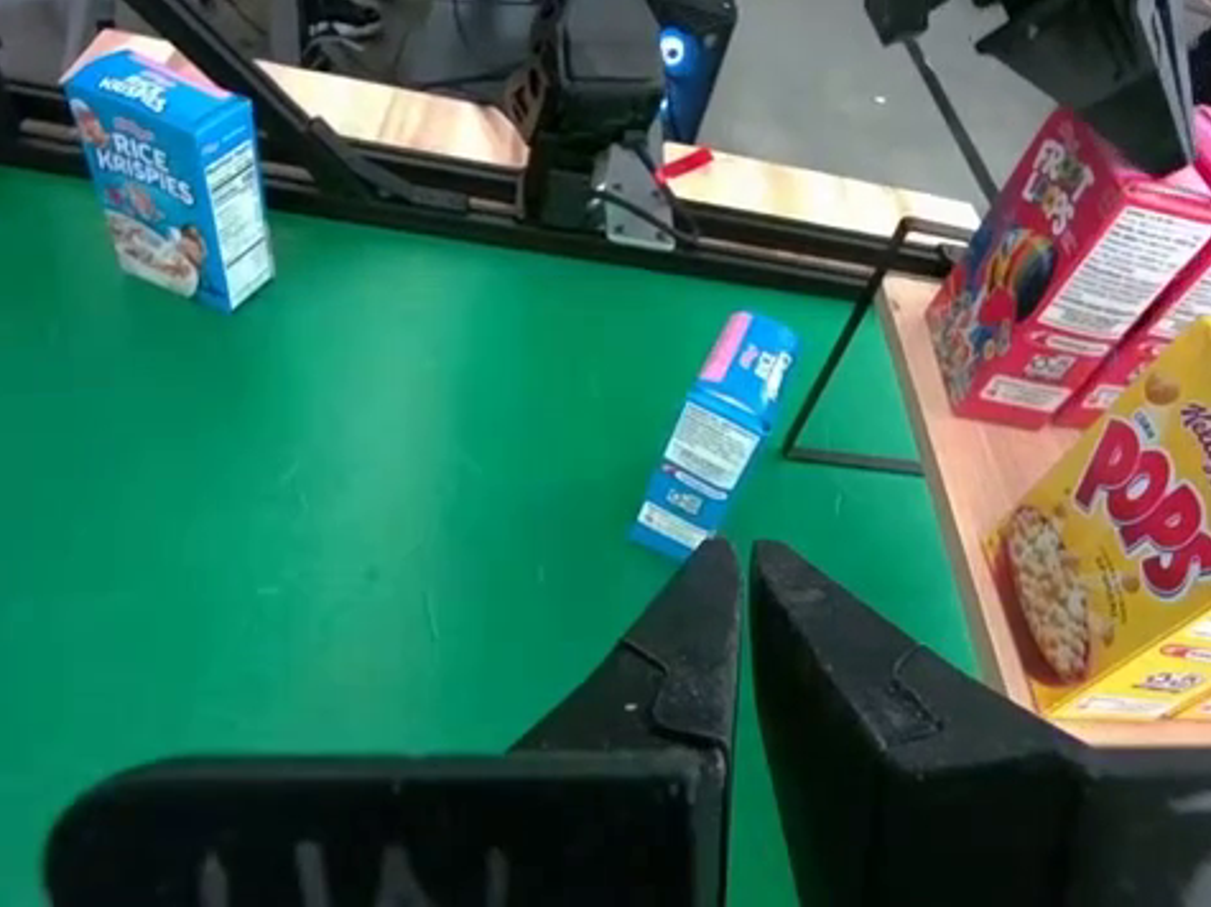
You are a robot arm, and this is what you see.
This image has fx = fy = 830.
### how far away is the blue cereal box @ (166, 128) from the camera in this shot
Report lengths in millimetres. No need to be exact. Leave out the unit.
401

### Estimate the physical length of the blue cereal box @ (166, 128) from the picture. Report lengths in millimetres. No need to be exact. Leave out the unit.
134

